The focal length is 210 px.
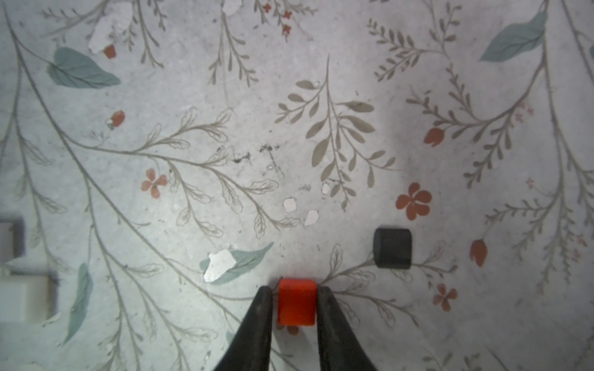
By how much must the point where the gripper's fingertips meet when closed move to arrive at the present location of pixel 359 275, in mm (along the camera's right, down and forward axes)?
(30, -8, 5)

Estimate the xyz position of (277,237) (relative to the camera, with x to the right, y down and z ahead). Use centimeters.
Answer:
(-0.8, 2.5, 9.9)

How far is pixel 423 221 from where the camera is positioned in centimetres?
10.1

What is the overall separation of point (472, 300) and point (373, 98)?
0.104 m

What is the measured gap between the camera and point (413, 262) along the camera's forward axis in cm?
10.1

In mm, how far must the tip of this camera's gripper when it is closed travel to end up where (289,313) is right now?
6

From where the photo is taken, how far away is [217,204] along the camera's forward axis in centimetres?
9.8

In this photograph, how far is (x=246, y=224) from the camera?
99 mm

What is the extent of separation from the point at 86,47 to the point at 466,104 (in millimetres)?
185

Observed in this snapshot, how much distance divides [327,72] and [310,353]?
12.6cm

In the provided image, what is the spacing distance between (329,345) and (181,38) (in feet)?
0.442

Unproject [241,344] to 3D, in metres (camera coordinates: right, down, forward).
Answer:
(-0.016, 0.046, 0.063)

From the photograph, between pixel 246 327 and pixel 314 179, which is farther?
pixel 314 179

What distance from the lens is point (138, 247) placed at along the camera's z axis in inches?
3.82

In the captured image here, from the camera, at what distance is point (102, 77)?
3.84 inches

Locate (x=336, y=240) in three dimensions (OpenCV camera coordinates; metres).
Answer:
(0.020, 0.026, 0.100)

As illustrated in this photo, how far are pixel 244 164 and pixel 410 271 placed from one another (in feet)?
0.308

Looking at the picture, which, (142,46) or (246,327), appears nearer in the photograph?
(246,327)

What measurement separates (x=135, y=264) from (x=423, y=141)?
14.8 cm

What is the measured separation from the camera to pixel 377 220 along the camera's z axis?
0.330 ft

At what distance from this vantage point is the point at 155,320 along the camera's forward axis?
9.7cm

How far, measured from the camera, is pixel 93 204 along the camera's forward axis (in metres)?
0.097

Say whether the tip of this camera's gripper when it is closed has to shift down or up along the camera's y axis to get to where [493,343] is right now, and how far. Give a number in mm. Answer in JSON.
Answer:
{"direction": "down", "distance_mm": 23}

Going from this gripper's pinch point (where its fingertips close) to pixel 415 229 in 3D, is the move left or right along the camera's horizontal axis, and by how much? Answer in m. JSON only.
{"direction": "right", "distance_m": 0.058}

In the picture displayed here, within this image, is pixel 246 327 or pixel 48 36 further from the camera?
pixel 48 36
